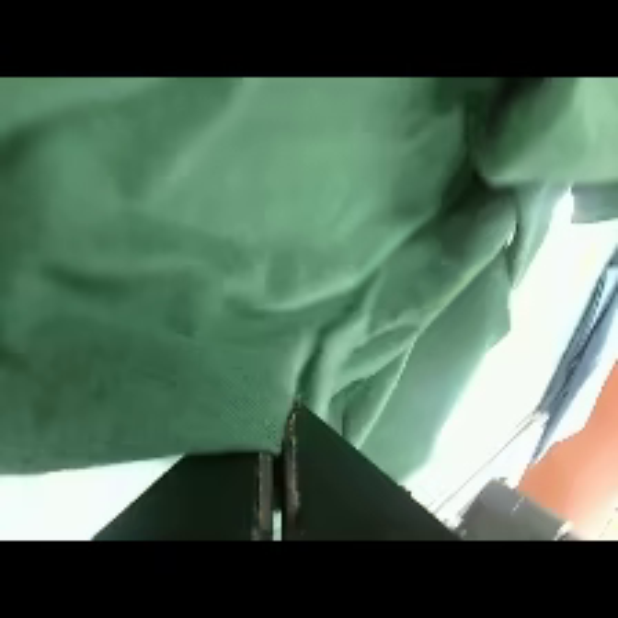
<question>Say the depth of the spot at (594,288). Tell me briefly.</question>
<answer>63.2 cm, roughly.</answer>
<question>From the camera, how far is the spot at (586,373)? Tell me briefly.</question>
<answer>About 68.7 cm.</answer>
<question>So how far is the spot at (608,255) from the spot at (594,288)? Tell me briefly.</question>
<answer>3.6 cm or so.</answer>
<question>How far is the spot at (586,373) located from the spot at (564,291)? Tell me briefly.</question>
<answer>Roughly 19.4 cm in a straight line.</answer>
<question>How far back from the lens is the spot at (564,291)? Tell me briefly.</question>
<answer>Approximately 53.3 cm.</answer>
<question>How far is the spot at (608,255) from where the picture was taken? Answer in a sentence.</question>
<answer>The depth is 61.3 cm.</answer>
